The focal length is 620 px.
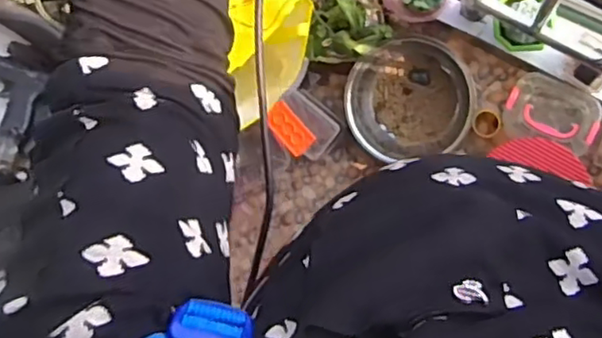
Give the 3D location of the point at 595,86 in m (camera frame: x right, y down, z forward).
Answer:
(0.583, -0.162, 1.135)

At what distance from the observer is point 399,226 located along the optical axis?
0.30 metres

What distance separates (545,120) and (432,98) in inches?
11.09

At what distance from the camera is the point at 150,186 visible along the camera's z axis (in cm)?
31.1

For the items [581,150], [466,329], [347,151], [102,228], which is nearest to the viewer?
[466,329]

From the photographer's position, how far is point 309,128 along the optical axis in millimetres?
1397

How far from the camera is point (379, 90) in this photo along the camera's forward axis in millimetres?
1446

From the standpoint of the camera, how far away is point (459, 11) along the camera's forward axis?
4.116 feet

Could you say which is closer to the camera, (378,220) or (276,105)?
(378,220)

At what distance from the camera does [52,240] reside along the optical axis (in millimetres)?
298

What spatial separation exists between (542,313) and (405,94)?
119.5 centimetres

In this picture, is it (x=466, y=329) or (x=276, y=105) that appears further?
(x=276, y=105)

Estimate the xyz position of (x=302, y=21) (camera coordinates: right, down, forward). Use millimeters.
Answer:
(6, -297, 1225)

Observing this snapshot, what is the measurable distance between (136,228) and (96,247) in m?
0.02

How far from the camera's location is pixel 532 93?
123.1 centimetres

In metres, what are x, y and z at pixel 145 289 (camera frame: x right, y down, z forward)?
(-0.061, 0.048, 0.276)

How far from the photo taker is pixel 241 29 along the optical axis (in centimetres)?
125.0

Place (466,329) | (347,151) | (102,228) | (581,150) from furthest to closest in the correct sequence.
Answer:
1. (347,151)
2. (581,150)
3. (102,228)
4. (466,329)

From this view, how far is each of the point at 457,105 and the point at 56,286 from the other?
48.38 inches

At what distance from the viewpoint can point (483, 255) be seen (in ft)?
0.95

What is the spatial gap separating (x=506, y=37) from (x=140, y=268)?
3.435ft

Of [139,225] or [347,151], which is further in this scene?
[347,151]

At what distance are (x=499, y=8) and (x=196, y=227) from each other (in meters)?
0.96
